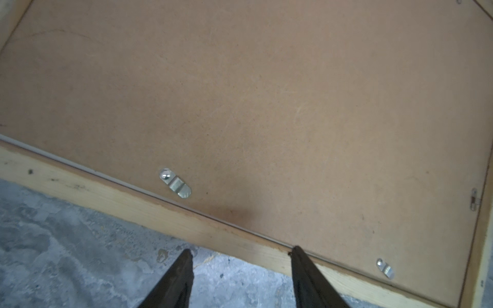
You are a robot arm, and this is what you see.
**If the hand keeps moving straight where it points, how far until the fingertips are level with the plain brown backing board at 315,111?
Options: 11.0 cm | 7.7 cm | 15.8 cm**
7.7 cm

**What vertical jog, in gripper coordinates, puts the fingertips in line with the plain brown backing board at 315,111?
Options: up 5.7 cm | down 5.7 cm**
up 5.7 cm

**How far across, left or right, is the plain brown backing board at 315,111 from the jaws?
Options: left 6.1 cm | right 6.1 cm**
right 6.1 cm

